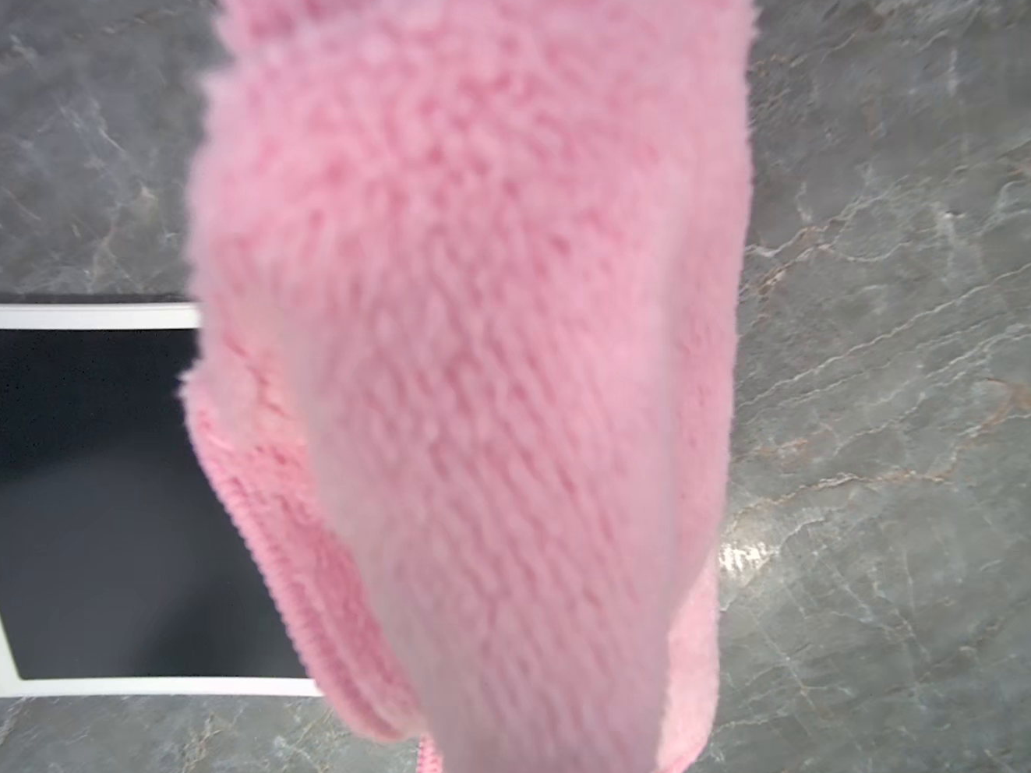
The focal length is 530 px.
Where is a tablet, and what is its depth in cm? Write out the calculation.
Position in the image: (103, 586)
Opposite edges: (25, 304), (147, 693)
Size in the image = √((147 - 25)² + (693 - 304)²) = 408 px
Actual size ≈ 15.3 cm
Depth = focal length × actual size / size in the image = 530 × 15.3 / 408 = 19.9 cm
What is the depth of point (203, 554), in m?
0.21
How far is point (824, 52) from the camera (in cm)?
16.5
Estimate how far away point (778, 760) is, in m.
0.22
